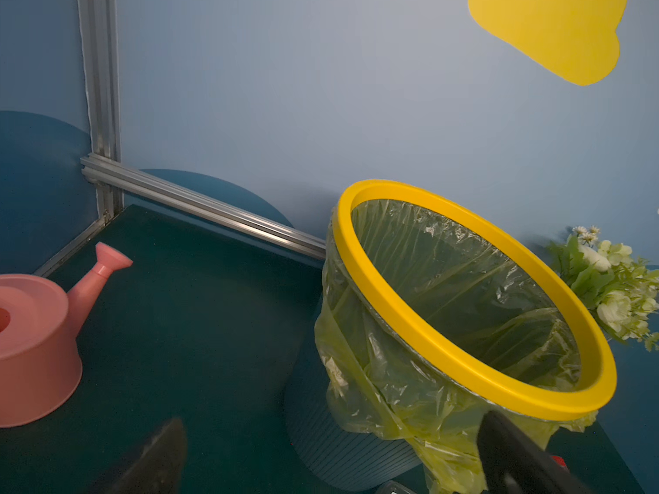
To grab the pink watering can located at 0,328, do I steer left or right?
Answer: left
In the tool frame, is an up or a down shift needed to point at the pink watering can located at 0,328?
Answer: down
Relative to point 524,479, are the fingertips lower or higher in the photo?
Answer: higher
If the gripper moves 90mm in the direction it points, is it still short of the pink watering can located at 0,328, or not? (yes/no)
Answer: yes
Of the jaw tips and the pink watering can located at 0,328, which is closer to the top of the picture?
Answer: the pink watering can located at 0,328
